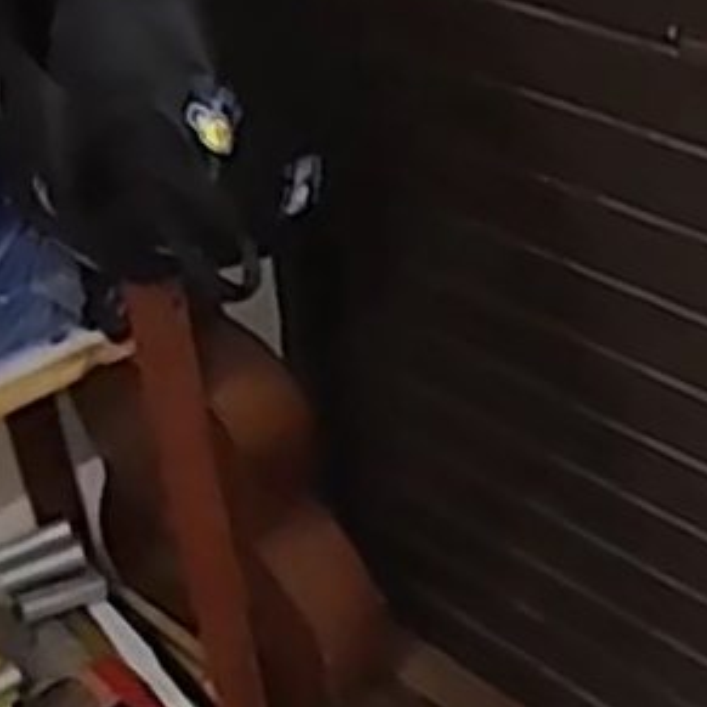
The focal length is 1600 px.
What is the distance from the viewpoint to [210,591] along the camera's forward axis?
167.3cm

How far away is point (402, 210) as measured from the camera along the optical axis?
5.919 feet

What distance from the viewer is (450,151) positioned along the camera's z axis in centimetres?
173.5

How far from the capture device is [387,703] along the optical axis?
79.28 inches

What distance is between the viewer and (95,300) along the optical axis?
1.426 m

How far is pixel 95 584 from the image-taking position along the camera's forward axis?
189.6 centimetres

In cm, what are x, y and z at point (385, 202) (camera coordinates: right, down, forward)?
(3.5, -16.9, 180.6)

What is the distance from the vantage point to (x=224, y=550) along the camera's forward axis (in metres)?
1.643

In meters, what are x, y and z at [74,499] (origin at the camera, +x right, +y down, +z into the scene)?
(-0.329, 0.172, 1.867)

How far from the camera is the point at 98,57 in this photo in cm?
119.8

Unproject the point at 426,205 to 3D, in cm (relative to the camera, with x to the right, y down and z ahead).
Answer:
(8.0, -16.4, 178.3)

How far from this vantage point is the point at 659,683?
1.898 meters
